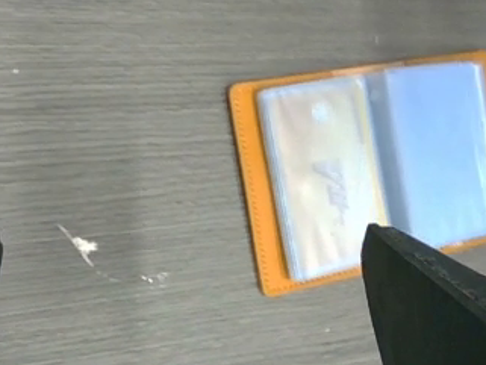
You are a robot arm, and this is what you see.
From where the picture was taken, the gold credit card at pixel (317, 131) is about 0.321 meters away.
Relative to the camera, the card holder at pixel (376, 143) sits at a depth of 0.330 meters.
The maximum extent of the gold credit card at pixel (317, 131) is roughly 0.094 meters.
